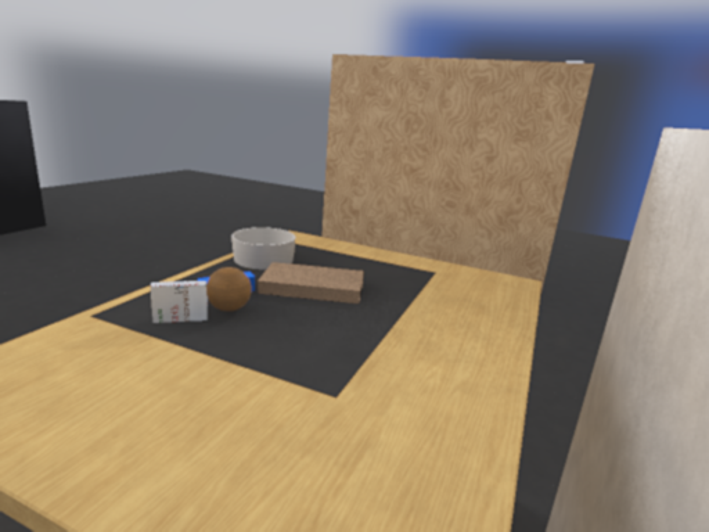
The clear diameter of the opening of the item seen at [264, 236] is 0.120 metres.
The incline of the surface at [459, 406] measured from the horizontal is 0°.
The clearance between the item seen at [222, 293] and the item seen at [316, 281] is 0.041 metres.
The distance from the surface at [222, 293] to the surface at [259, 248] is 0.213 metres.
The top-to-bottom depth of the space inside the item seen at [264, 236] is 0.043 metres.
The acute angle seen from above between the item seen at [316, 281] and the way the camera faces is 87°.
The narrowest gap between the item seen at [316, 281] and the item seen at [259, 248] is 0.024 metres.
